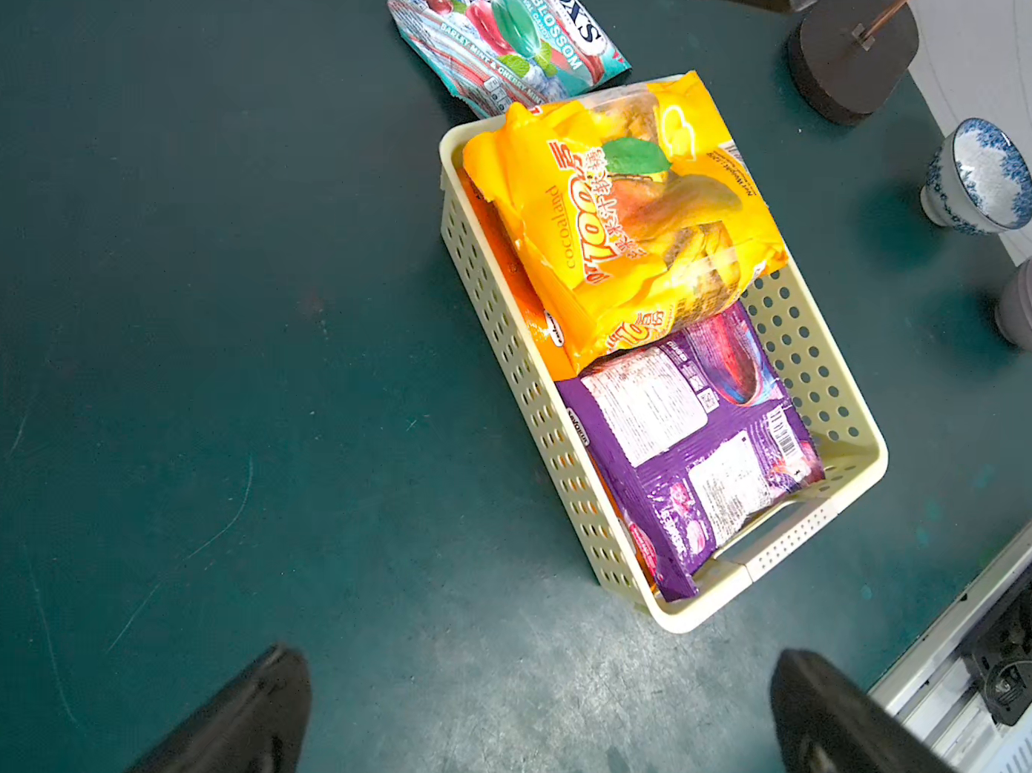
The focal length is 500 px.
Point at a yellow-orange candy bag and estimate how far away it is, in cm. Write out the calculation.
Position in the image: (620, 190)
Edge pixels: (571, 101), (687, 324)
Apparent span = √((687 − 571)² + (324 − 101)²) = 251 px
Actual span ≈ 13.1 cm
Depth = focal length × actual span ÷ apparent span = 500 × 13.1 ÷ 251 = 26.1 cm
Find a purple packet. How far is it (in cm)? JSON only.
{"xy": [685, 415], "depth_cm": 30.0}
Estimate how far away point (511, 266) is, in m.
0.29
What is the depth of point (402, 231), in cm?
34.6
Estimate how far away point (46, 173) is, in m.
0.29
